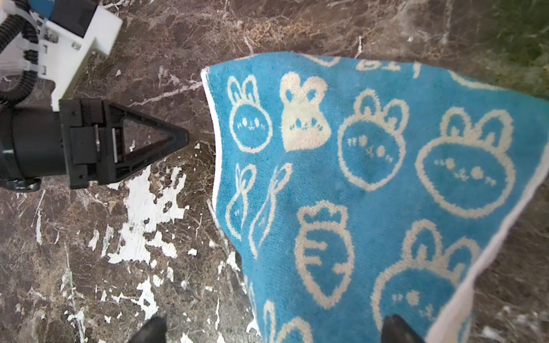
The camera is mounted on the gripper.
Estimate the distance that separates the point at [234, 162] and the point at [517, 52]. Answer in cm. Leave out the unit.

22.4

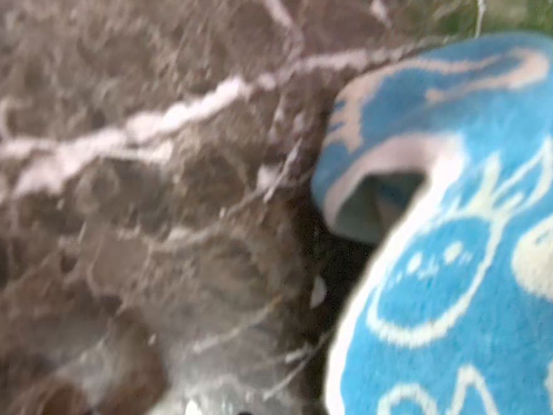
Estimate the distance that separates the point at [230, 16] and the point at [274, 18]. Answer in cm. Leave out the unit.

1.5

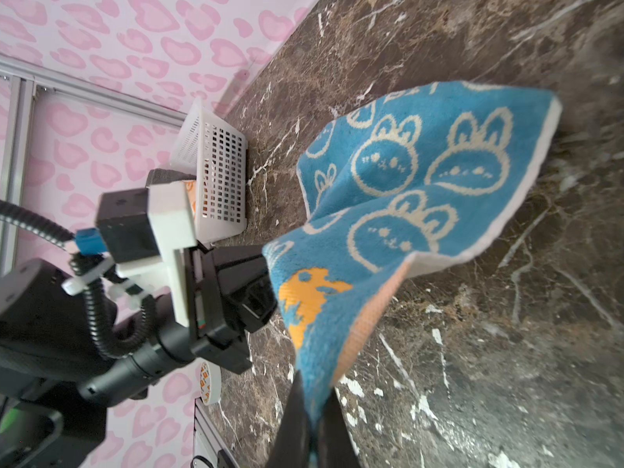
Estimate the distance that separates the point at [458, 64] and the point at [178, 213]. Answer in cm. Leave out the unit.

23.4

